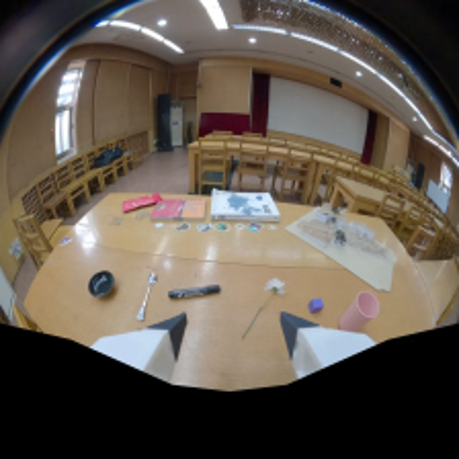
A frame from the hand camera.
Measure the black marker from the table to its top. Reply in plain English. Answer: I'd say 1.8 cm.
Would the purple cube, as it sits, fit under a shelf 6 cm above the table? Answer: yes
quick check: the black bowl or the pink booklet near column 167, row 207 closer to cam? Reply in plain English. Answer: Pretty sure it's the black bowl.
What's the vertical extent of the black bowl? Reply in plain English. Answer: Its top is 2.5 cm up.
